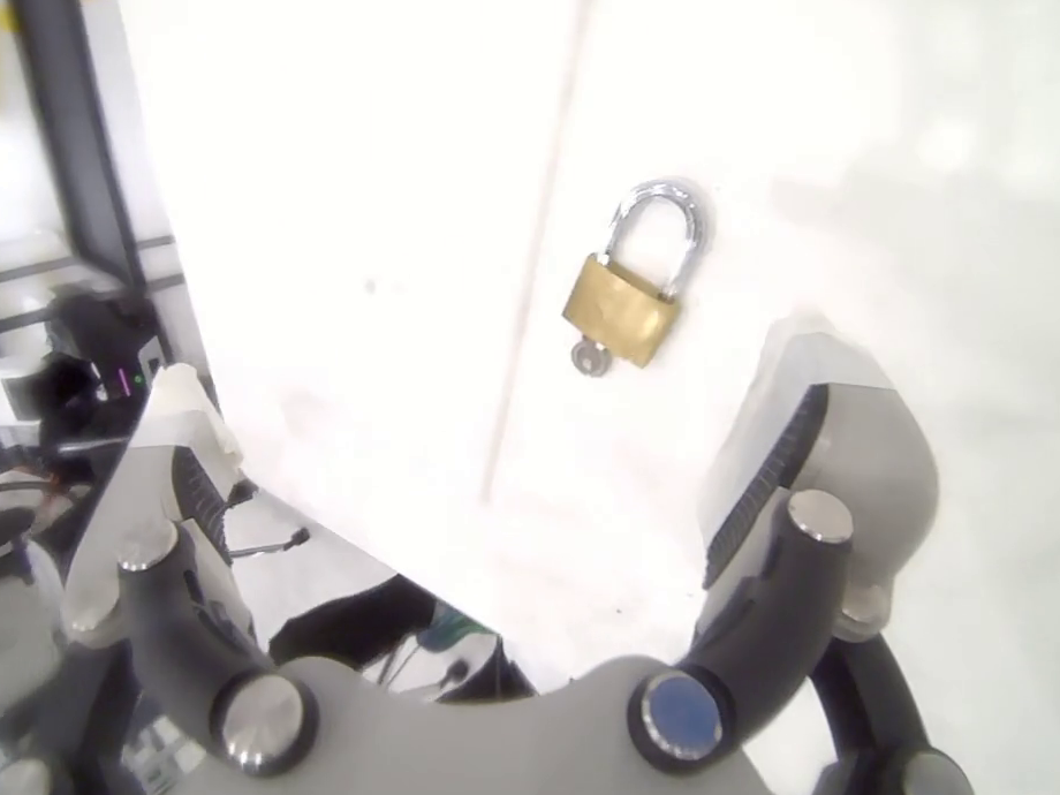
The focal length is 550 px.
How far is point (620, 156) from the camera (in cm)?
22.5
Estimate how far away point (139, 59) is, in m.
0.436
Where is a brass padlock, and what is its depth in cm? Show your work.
Position in the image: (621, 313)
Endpoints: (587, 259), (676, 298)
Span in pixels = √((676 − 587)² + (298 − 259)²) = 97 px
True span ≈ 4.2 cm
Distance = focal length × true span ÷ span in pixels = 550 × 4.2 ÷ 97 = 23.8 cm
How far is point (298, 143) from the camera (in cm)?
34.5
